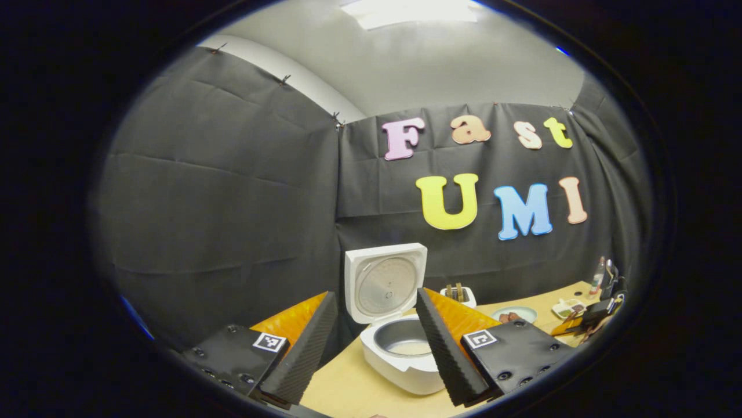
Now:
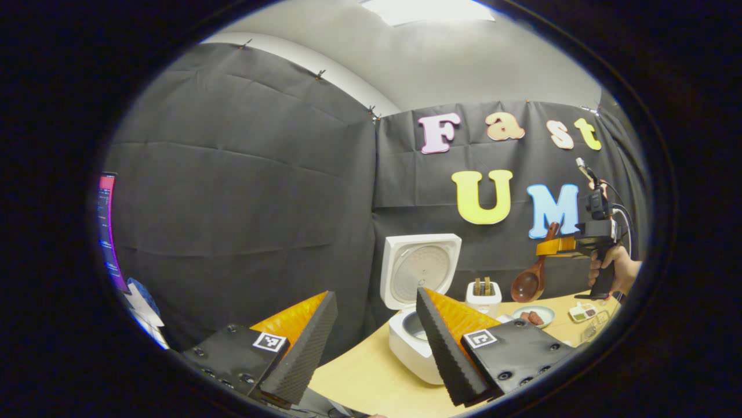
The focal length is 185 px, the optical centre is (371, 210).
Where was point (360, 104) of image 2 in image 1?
[324, 111]
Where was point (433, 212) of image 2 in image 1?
[398, 219]
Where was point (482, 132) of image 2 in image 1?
[446, 136]
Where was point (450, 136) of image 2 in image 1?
[414, 141]
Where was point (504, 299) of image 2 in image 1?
[479, 303]
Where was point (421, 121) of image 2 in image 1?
[385, 126]
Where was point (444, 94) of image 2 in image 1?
[411, 98]
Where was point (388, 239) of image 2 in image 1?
[348, 253]
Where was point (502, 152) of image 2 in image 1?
[468, 156]
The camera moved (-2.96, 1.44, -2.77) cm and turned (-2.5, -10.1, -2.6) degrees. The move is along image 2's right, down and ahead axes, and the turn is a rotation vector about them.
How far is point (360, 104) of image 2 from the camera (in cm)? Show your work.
Match in image 1: (324, 111)
Lens distortion: too large to triangulate
Estimated depth ≈ 125.9 cm
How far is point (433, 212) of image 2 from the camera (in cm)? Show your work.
Match in image 1: (398, 219)
Lens distortion: small
Without the rotation = (398, 219) rotated by (2.5, 10.1, 2.6) degrees = (432, 213)
Shift in x = 432 - 433 = -1 px, too small to triangulate
Estimated depth ≈ 101.9 cm
